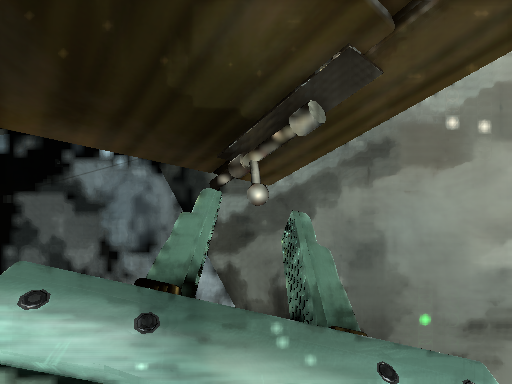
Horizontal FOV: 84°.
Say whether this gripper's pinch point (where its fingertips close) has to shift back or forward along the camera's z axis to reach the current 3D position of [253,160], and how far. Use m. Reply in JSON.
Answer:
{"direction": "forward", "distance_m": 0.026}

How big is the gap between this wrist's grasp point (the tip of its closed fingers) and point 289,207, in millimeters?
704

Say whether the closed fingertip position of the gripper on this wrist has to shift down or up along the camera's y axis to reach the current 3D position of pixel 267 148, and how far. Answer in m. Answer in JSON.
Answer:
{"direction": "up", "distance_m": 0.039}

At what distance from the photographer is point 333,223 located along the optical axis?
2.520ft

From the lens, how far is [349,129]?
18.1cm

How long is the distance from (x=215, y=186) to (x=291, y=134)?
0.08m

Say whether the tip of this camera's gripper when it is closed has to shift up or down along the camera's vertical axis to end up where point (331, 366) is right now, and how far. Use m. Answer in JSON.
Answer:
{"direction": "down", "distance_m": 0.022}

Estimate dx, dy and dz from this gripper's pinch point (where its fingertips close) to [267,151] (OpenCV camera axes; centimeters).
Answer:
(0.9, -3.7, 1.8)

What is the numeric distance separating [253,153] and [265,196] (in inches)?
1.13

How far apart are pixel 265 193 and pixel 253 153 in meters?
0.03

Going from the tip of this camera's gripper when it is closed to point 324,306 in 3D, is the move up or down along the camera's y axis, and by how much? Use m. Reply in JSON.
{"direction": "down", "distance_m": 0.023}

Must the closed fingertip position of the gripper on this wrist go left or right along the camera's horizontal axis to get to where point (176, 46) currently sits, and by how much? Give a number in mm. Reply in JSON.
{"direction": "left", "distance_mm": 29}

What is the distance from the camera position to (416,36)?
0.388 feet

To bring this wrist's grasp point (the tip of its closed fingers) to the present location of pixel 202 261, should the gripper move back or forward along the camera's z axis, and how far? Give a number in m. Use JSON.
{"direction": "back", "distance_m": 0.056}

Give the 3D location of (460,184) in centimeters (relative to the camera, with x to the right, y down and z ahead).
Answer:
(39.9, -1.5, 55.2)

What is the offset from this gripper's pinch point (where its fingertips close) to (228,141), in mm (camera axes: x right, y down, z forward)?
(-16, -45, 27)

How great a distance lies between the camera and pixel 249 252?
1043mm

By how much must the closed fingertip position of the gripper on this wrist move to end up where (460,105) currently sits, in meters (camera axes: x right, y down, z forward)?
(0.371, -0.169, 0.359)

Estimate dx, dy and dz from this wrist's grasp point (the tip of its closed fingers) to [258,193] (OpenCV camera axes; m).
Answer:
(0.003, -0.012, 0.014)

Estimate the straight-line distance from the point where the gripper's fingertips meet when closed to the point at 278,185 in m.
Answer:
0.70
